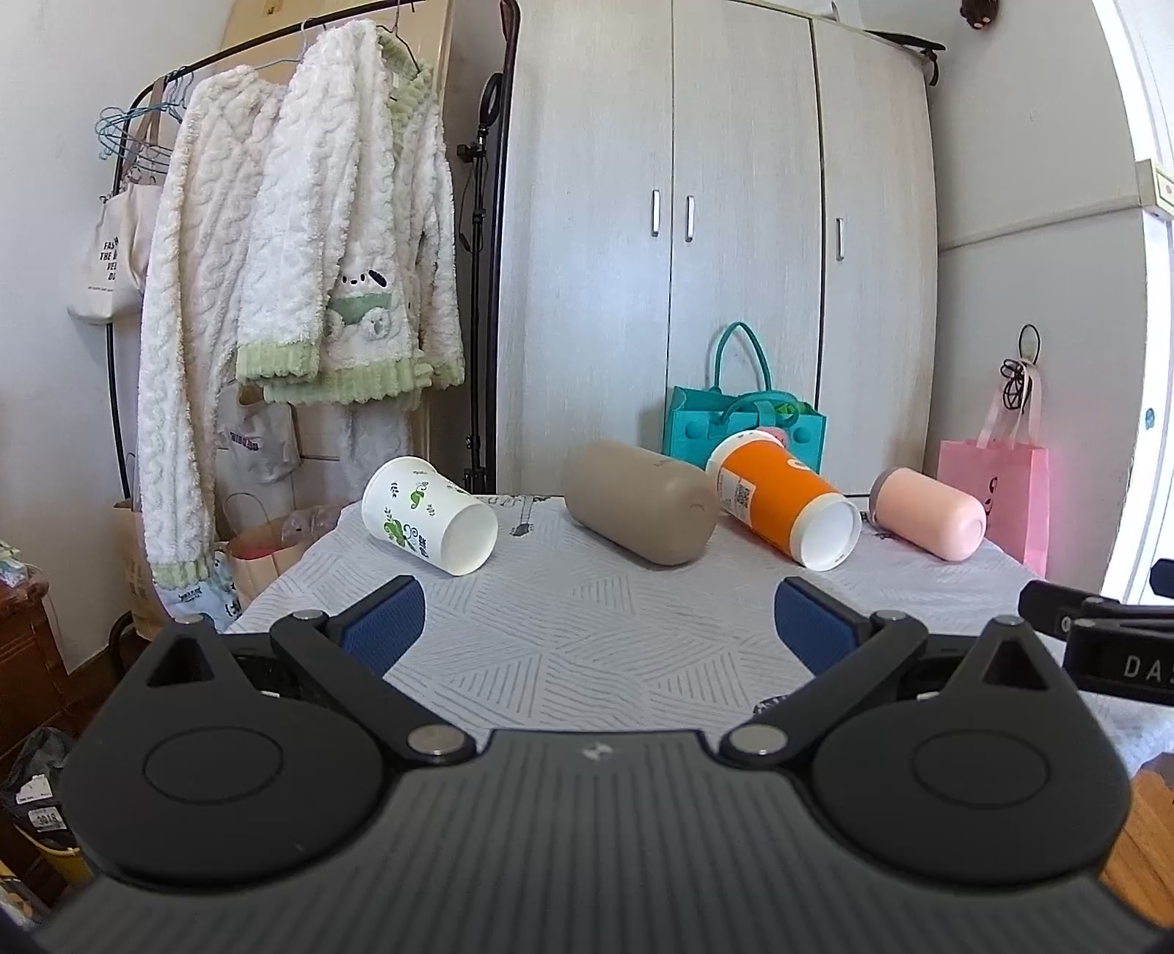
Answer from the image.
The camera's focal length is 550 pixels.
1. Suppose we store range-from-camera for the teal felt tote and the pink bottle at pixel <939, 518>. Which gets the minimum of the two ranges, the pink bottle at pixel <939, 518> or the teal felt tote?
The pink bottle
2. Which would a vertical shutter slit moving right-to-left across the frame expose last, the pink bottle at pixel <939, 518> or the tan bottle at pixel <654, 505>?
The tan bottle
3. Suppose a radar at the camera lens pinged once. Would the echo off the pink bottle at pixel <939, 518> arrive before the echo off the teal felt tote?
Yes
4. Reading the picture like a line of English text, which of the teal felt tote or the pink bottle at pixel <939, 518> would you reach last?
The pink bottle
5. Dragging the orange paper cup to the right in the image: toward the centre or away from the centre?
Away from the centre
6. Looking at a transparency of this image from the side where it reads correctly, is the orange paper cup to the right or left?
Right
